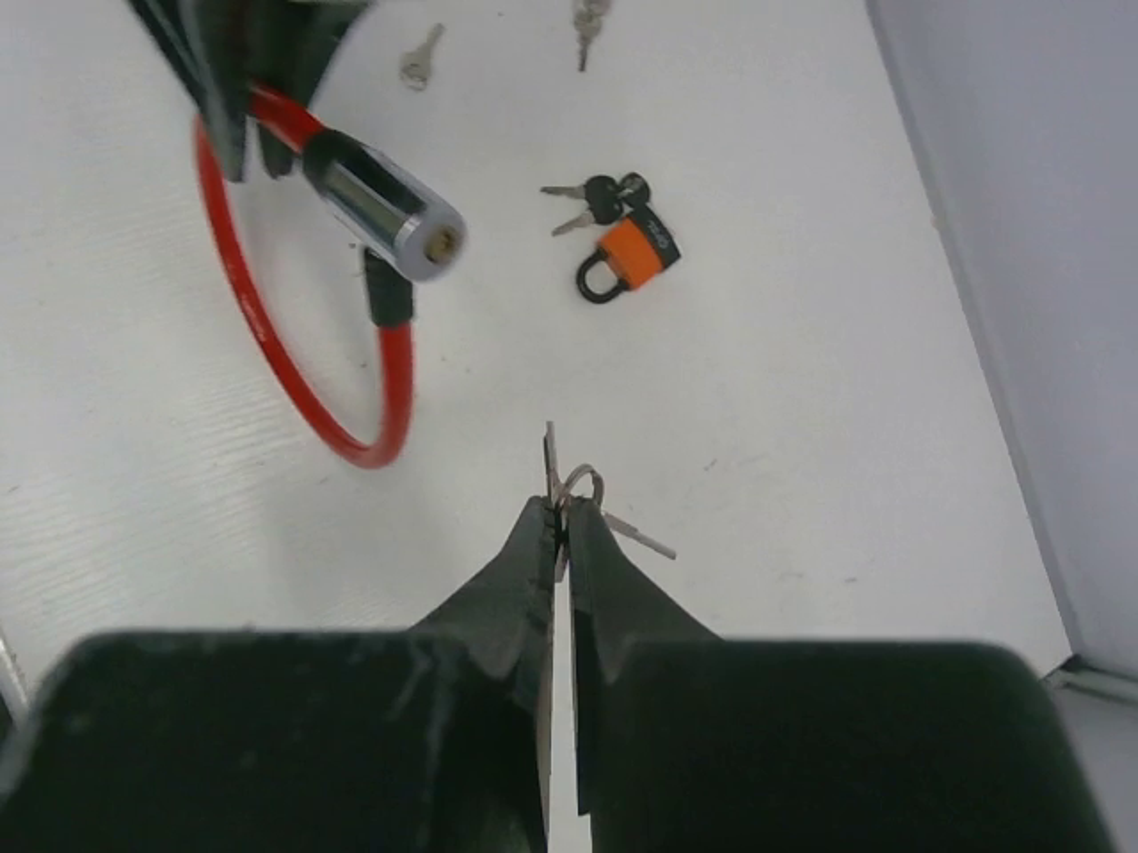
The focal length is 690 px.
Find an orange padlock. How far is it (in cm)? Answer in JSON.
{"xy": [637, 249], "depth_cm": 45.8}
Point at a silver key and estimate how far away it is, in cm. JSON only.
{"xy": [416, 61], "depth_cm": 43.4}
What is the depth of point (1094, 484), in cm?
57.2
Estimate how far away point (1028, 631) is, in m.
0.59
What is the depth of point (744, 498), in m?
0.50
